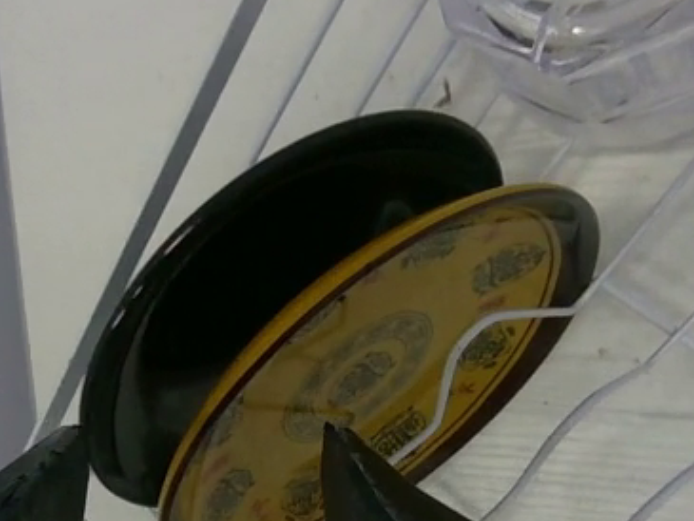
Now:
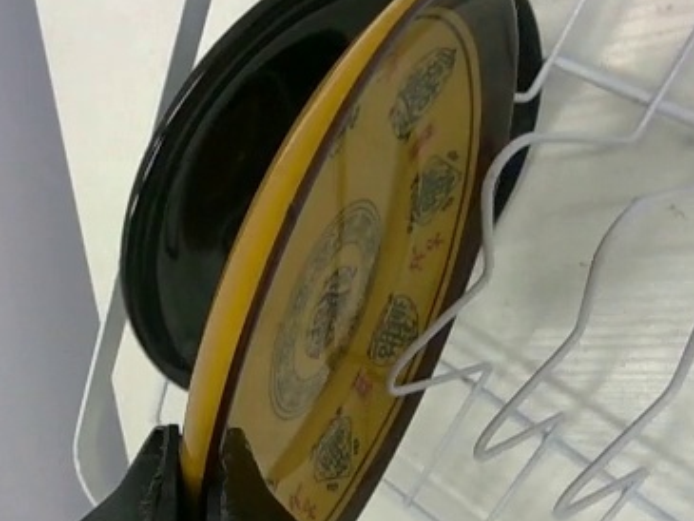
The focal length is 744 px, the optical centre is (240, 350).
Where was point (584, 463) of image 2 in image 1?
out of view
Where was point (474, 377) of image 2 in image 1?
hidden
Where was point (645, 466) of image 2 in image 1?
out of view
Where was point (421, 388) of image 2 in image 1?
out of view
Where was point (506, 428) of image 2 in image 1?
out of view
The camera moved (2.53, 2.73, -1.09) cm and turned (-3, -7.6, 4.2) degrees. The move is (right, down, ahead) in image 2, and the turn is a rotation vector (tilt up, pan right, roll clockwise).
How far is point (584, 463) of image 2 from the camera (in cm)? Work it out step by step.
In image 1: out of view, so can't triangulate
Depth ≈ 27.5 cm
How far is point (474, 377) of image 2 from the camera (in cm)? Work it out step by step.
In image 1: hidden, so can't triangulate
Depth ≈ 29.3 cm
